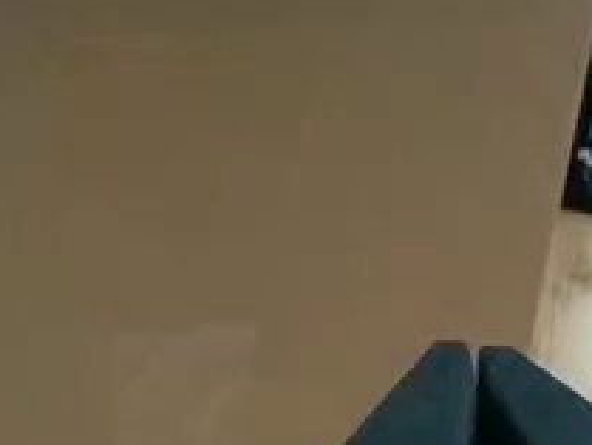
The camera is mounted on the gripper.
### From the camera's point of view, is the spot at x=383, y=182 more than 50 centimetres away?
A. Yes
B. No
B

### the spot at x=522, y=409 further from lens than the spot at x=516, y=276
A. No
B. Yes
A

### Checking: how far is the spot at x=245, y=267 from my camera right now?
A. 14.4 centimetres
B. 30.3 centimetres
B

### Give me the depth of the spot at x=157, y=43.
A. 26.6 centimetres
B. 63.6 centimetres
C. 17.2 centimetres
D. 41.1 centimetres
A

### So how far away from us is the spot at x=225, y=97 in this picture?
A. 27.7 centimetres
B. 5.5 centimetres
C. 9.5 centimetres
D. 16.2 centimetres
A

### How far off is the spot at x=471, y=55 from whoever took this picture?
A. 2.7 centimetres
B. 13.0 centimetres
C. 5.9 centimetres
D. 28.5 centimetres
D

